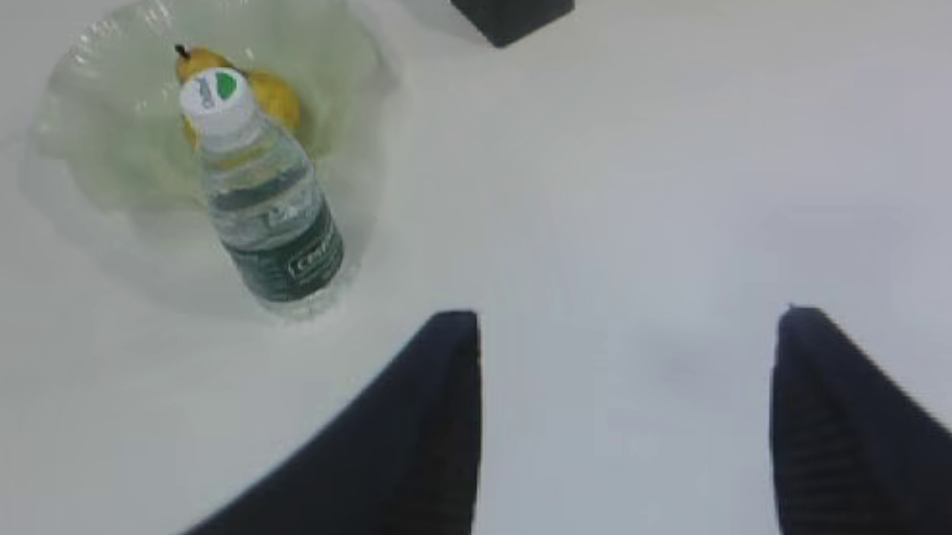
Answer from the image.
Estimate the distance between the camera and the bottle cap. 45.8 cm
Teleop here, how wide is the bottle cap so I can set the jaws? 3.1 cm
